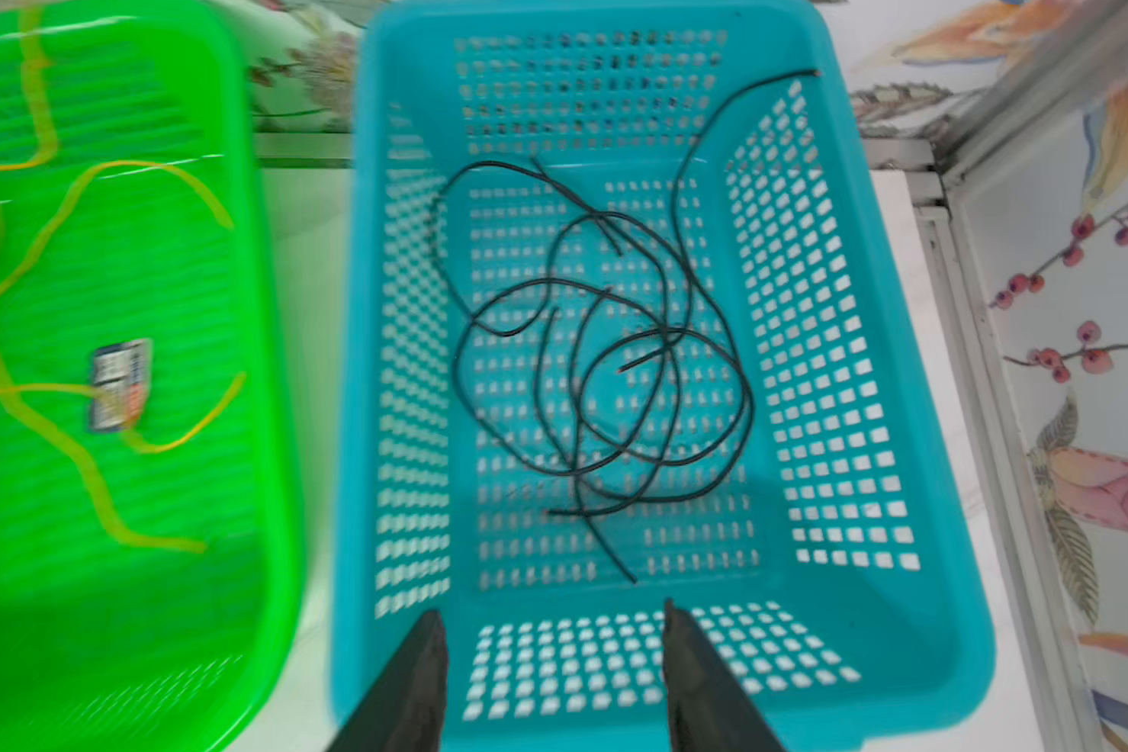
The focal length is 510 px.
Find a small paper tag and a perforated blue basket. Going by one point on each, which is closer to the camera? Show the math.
Small paper tag: pixel (120, 362), depth ≈ 32.2 cm
Perforated blue basket: pixel (821, 569), depth ≈ 27.8 cm
Comparison: 27.8 < 32.2
Closer to the camera: perforated blue basket
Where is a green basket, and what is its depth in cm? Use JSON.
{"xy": [53, 664], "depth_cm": 27.8}
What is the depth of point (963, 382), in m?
0.382
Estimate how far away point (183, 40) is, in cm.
29.3
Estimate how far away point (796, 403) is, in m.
0.299
